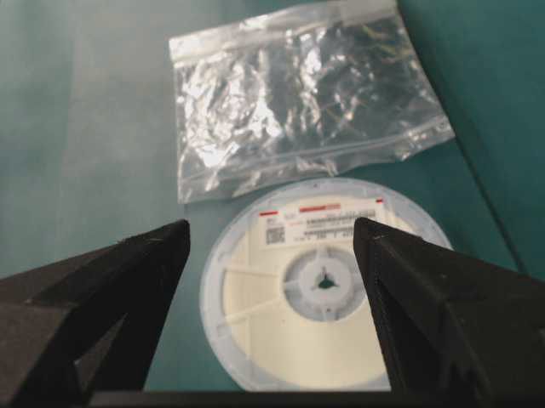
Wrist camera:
Q1. Range to the spot at pixel x=288, y=350?
A1. 34.9 centimetres

Q2. Report the depth value at the spot at pixel x=285, y=383.
A2. 33.7 centimetres

Q3. Could you estimate how far the spot at pixel x=361, y=381 is from the camera?
A3. 33.0 centimetres

Q4. Say whether the spot at pixel x=270, y=59 is located less than 60 centimetres from the camera that shot this. Write 1 for yes and 0 for no.
A4. 1

Q5. What distance separates the spot at pixel x=270, y=59 from the spot at pixel x=172, y=95?
A5. 9.6 centimetres

